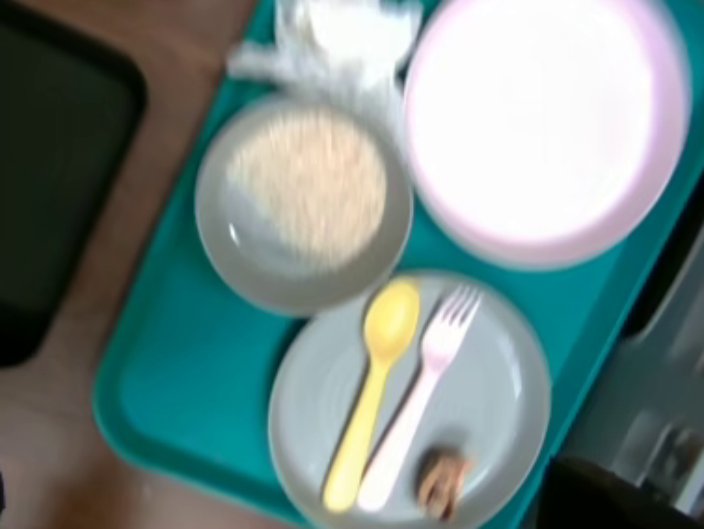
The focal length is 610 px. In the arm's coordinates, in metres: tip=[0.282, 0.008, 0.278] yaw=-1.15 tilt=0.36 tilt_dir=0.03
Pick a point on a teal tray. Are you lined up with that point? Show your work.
Teal tray: at (198, 345)
Going straight down, the gripper lands at: (205, 258)
Error right in the picture ≈ -0.005 m
Error up in the picture ≈ -0.056 m
Picture right, in the arm's axes = (cos(yaw), sin(yaw)) = (cos(-1.15), sin(-1.15)) = (0.408, -0.913)
Picture up, in the arm's axes = (-sin(yaw), cos(yaw)) = (0.913, 0.408)
Move = error right × picture right + error up × picture up = -0.005 × (0.408, -0.913) + (-0.056) × (0.913, 0.408) = (-0.053, -0.018) m
Goal = tip + move = (0.282, 0.008) + (-0.053, -0.018) = (0.229, -0.010) m
Distance to move = √((-0.053)² + (-0.018)²) = 0.056 m
Lined up (within 0.02 m)? 0.056 ≥ 0.02, so no
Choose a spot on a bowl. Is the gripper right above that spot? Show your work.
Bowl: at (284, 285)
Going straight down, the gripper lands at: (205, 258)
Error right in the picture ≈ 0.046 m
Error up in the picture ≈ -0.015 m
Picture right, in the arm's axes = (cos(yaw), sin(yaw)) = (cos(-1.15), sin(-1.15)) = (0.408, -0.913)
Picture up, in the arm's axes = (-sin(yaw), cos(yaw)) = (0.913, 0.408)
Move = error right × picture right + error up × picture up = 0.046 × (0.408, -0.913) + (-0.015) × (0.913, 0.408) = (0.005, -0.048) m
Goal = tip + move = (0.282, 0.008) + (0.005, -0.048) = (0.287, -0.040) m
Distance to move = √(0.005² + (-0.048)²) = 0.048 m
Lined up (within 0.02 m)? 0.048 ≥ 0.02, so no
